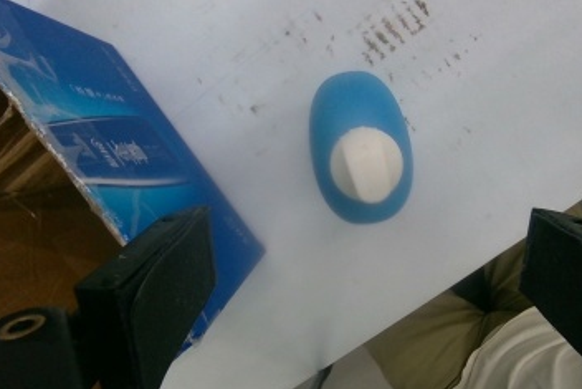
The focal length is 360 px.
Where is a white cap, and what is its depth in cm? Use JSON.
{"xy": [366, 154], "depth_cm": 15.4}
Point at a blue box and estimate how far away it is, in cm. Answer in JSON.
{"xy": [63, 76], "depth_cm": 23.0}
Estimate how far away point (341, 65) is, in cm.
33.5
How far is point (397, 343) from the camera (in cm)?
50.9
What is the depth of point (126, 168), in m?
0.23
